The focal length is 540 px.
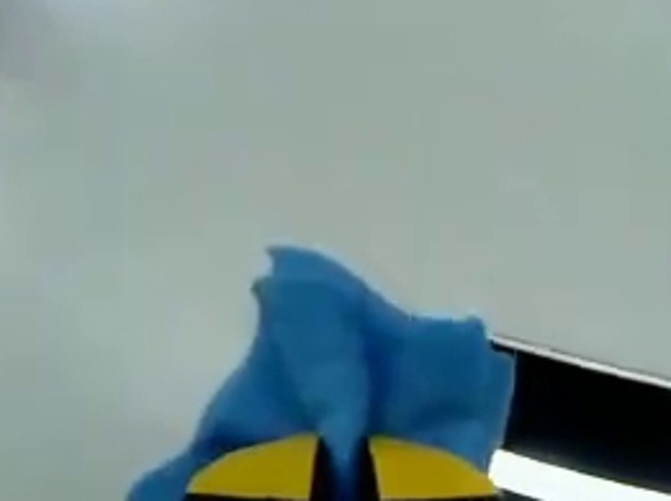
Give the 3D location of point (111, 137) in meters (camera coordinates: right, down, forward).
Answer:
(-0.112, -0.055, 0.252)

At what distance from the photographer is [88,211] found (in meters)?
0.226

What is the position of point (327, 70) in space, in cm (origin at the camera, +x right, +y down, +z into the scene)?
(-0.3, -7.9, 22.9)

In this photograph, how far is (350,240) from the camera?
0.580 feet

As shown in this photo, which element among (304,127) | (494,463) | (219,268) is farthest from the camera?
(304,127)

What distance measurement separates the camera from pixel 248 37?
264 millimetres

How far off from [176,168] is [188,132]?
0.021 m

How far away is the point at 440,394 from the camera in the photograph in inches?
4.64

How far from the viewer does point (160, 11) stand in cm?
31.7

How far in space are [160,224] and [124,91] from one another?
0.370 feet

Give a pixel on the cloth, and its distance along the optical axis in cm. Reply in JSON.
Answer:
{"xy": [350, 366], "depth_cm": 11.8}

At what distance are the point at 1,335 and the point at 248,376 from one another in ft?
0.468

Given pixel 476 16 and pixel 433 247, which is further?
pixel 476 16

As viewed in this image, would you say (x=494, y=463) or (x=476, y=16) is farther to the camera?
(x=476, y=16)

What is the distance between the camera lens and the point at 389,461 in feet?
0.327

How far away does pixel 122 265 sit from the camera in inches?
7.95

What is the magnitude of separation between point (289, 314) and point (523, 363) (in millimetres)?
61

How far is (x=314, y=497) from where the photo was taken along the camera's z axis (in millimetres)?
90
